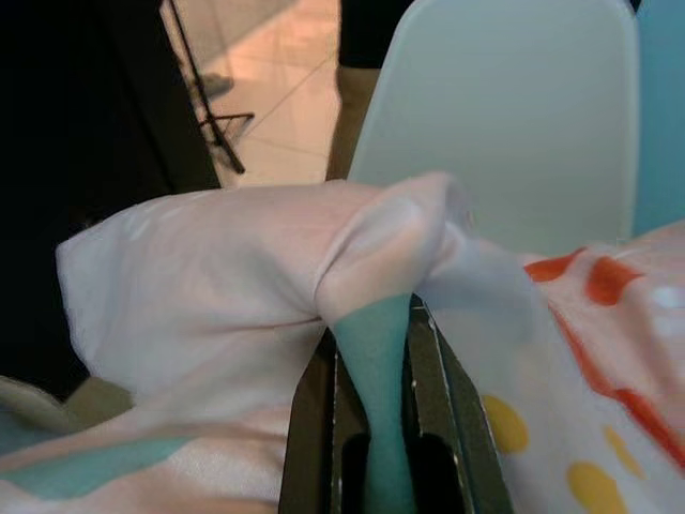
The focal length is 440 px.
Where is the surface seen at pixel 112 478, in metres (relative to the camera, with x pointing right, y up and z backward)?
(-0.052, -0.049, -0.096)

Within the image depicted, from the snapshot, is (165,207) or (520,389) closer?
(520,389)

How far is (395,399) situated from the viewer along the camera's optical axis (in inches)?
2.91

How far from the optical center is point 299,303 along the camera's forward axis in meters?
0.105

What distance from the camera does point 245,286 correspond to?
11.9 centimetres

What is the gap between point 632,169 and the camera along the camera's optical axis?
15.18 inches

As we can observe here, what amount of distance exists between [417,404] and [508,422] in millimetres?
37

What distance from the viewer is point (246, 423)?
0.359 ft

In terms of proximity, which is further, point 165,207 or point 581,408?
point 165,207

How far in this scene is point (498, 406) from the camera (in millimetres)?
96

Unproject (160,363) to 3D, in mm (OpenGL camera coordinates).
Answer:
(-61, -35, -142)

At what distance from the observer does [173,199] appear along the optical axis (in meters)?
0.169

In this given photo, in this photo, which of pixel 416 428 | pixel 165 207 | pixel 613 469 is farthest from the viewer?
pixel 165 207

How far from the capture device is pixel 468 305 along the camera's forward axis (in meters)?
0.103

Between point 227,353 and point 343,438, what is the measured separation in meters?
0.062

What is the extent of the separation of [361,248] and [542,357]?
0.173 feet

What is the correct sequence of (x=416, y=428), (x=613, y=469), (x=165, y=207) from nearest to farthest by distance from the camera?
1. (x=416, y=428)
2. (x=613, y=469)
3. (x=165, y=207)

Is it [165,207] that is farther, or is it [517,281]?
[165,207]

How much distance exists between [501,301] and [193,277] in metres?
0.090

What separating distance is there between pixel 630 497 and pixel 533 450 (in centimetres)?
2.3

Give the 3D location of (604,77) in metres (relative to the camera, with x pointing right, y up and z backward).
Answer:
(0.222, 0.154, -0.374)

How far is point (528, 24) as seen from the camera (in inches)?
15.12
